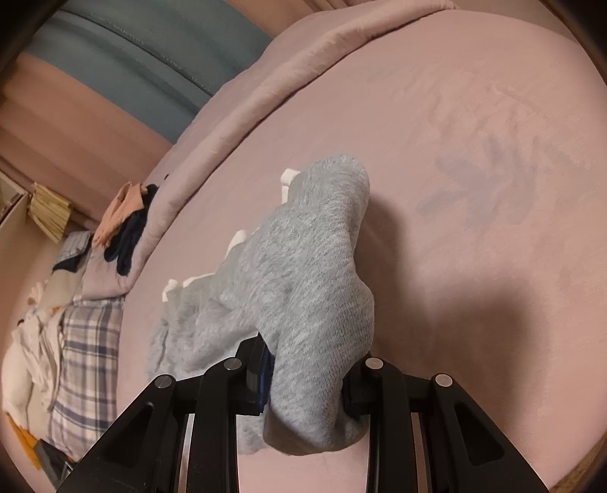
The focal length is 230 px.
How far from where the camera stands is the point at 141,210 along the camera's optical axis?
2.072 ft

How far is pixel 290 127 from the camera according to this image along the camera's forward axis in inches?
15.03

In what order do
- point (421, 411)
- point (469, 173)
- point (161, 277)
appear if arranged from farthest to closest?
point (161, 277) > point (469, 173) > point (421, 411)

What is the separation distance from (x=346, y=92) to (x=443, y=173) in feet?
0.884

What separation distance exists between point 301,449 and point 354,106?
1.246ft

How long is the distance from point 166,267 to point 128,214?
311 millimetres

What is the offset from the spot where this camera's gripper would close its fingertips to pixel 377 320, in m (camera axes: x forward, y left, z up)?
(0.024, -0.050, -0.005)

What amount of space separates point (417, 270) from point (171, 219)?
696 millimetres

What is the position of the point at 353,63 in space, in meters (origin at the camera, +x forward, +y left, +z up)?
(0.364, -0.108, 0.428)

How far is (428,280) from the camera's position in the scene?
14.1 cm

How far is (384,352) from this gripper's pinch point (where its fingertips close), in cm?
5.9

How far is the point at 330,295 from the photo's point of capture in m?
0.088

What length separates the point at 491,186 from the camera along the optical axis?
0.129m

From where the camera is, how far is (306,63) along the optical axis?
40.2 centimetres

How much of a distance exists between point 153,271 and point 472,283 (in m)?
0.735

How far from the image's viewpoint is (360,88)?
29.9cm

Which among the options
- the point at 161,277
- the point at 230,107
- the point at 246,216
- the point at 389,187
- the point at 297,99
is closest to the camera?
the point at 389,187

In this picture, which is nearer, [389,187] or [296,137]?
[389,187]

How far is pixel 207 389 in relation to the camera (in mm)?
65

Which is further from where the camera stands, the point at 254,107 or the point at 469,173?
the point at 254,107

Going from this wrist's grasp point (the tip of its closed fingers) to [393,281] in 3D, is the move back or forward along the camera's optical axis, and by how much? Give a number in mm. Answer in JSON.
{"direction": "forward", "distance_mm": 29}

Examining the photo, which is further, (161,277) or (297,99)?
(161,277)

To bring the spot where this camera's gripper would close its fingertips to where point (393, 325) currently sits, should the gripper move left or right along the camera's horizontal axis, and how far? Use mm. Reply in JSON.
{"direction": "right", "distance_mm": 59}

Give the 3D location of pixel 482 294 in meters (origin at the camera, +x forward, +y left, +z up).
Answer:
(0.113, -0.111, -0.021)

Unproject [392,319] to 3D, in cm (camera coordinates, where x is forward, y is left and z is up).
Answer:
(14.6, -6.0, -4.0)

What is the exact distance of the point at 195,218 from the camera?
50.0 cm
